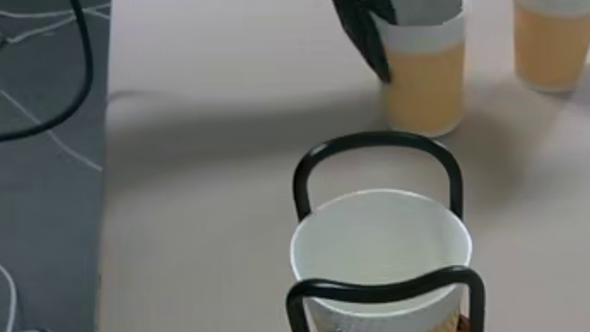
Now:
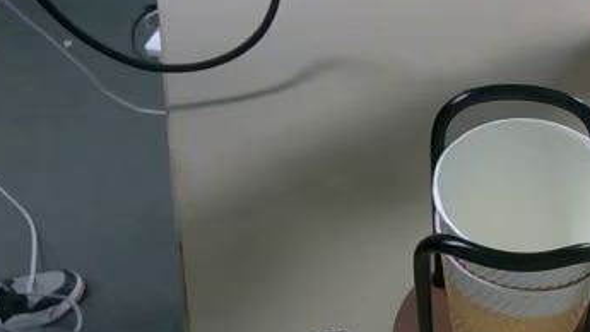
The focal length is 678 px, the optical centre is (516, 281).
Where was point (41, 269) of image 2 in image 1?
[18, 328]
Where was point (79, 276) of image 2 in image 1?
out of view
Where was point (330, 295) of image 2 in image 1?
out of view
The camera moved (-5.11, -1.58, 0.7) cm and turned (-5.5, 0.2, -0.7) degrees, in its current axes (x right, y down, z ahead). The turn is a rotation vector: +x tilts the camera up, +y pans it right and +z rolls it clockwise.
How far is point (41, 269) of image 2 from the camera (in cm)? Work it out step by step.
In image 1: (18, 328)
Lens distortion: too large to triangulate
Estimated depth ≈ 126.2 cm
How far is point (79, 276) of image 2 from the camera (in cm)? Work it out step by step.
In image 1: out of view, so can't triangulate
Estimated depth ≈ 121.8 cm
